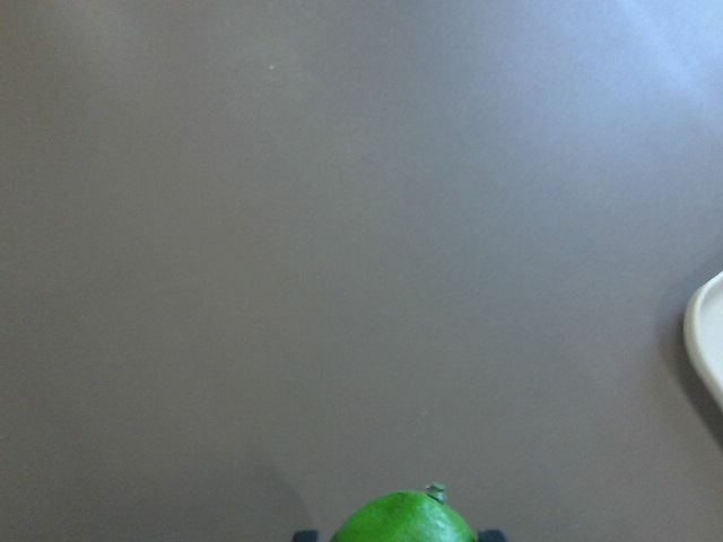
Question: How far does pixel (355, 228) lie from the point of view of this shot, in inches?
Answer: Estimated at 10.3in.

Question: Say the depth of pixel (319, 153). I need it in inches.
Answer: It's about 10.7in away.

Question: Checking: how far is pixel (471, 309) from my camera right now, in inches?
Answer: The depth is 10.2in.

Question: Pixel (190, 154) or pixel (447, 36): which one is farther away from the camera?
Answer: Farther: pixel (447, 36)

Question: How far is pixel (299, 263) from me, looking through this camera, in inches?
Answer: Maybe 9.8in.

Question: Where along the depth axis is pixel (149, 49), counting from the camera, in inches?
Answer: That's 10.7in.

